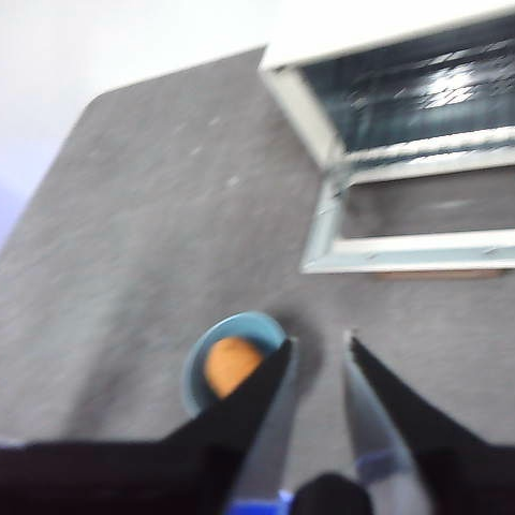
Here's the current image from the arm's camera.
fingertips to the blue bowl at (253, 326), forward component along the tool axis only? 13.7 in
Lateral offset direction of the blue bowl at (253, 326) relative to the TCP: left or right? Left
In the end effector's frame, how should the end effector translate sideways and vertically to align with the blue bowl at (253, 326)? Left by 3.0 in and down by 7.5 in
